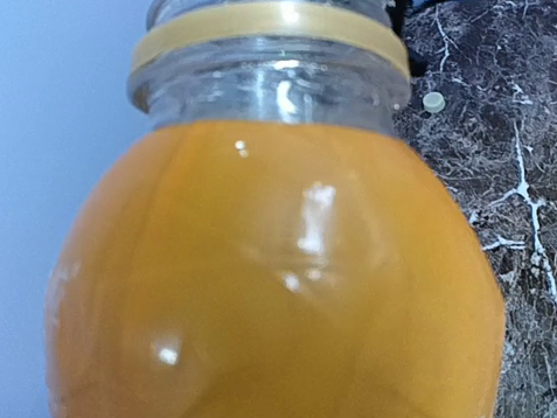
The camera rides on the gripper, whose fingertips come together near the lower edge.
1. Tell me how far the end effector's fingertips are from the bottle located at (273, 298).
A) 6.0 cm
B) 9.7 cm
A)
